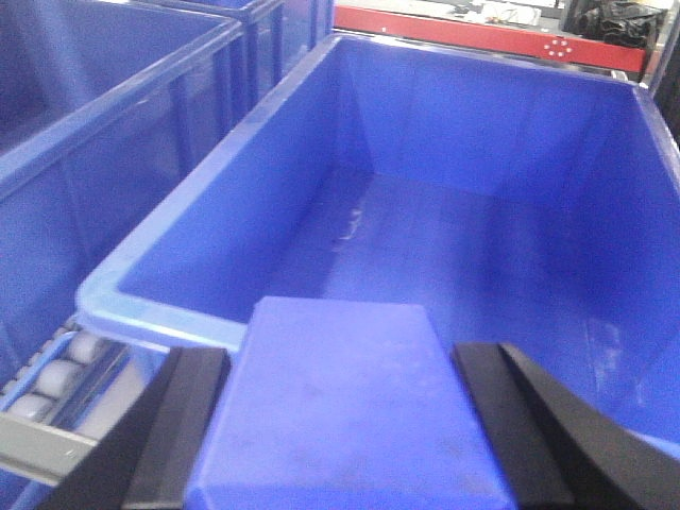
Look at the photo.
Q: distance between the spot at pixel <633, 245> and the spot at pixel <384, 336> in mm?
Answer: 423 millimetres
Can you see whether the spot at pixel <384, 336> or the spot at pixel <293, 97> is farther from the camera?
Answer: The spot at pixel <293, 97>
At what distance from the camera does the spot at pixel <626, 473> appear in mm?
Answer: 69 millimetres
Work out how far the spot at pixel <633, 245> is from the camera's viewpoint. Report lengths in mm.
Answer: 450 millimetres
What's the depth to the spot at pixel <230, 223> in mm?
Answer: 406 millimetres
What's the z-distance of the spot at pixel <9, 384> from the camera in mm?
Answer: 429 millimetres
